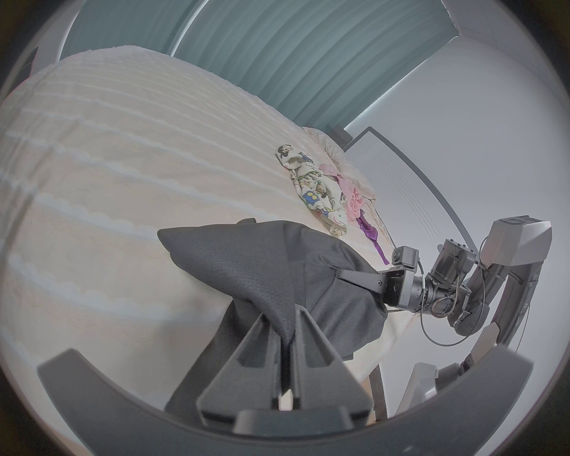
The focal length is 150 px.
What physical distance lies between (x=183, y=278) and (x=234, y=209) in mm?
123

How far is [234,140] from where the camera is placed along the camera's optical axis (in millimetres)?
337

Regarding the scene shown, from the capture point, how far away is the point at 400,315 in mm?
432

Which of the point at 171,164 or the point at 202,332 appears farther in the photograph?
the point at 171,164

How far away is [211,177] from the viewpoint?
0.745 ft

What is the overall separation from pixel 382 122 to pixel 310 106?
70.8 centimetres

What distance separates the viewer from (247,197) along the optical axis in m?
0.26

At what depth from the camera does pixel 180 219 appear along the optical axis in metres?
0.16

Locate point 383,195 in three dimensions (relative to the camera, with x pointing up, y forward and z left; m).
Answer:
(0.237, 0.984, -0.722)

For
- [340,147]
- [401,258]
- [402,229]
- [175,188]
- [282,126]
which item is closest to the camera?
[175,188]

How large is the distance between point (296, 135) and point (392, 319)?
0.96 meters

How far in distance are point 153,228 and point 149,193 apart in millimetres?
49

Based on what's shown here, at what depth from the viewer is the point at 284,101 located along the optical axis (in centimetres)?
118.0

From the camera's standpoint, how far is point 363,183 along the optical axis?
3.100ft

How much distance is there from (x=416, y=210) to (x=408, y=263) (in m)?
0.89

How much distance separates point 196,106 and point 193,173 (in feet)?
0.96

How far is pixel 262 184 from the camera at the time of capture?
1.004 feet

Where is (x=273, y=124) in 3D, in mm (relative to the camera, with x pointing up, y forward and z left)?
(489, 647, 49)

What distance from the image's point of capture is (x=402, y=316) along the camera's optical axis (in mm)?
446

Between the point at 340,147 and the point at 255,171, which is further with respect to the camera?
the point at 340,147

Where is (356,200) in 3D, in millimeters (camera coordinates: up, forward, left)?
(103, 534, -268)

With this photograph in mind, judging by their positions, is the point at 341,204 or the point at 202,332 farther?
the point at 341,204

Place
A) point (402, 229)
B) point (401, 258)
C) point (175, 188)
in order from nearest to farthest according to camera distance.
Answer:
1. point (175, 188)
2. point (401, 258)
3. point (402, 229)
